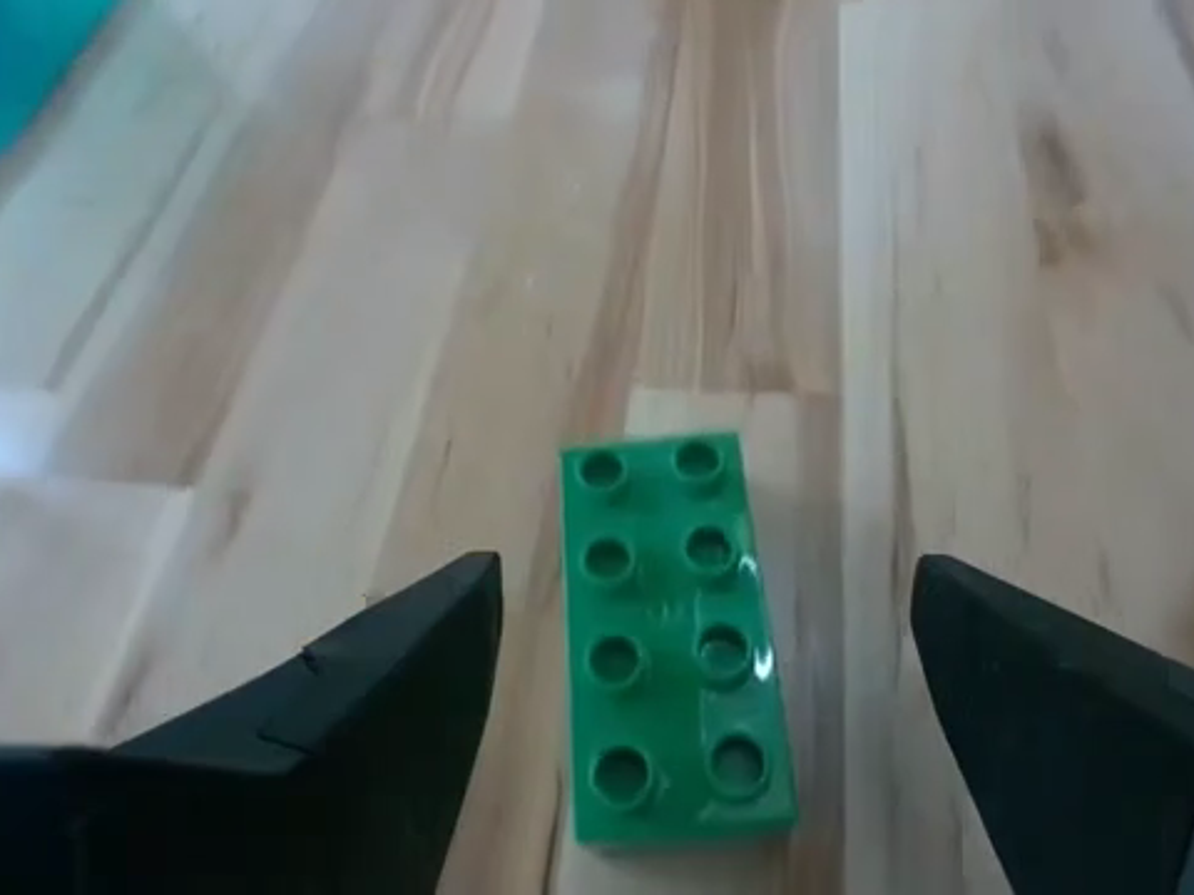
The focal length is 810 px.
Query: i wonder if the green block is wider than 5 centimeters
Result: no
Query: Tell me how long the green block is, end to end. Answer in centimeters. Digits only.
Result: 6.2
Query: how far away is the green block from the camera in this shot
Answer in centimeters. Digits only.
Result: 11.4
